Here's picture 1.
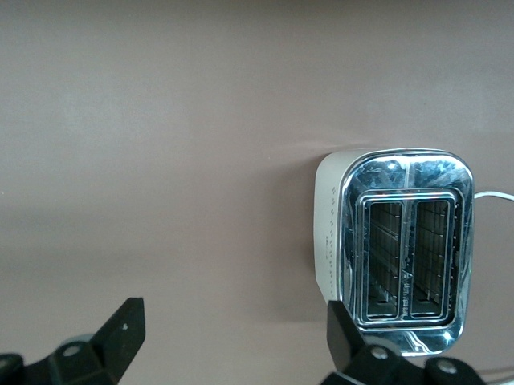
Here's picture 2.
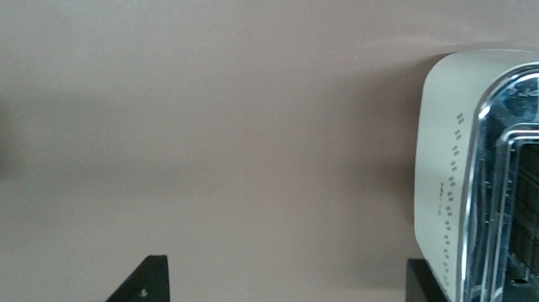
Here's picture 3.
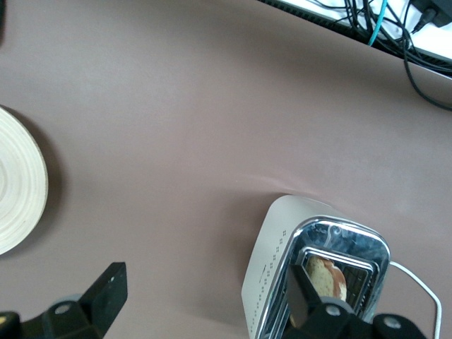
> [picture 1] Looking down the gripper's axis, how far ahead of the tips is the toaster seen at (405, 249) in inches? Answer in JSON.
{"result_in": 7.4}
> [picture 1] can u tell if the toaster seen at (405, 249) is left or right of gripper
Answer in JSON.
{"result": "right"}
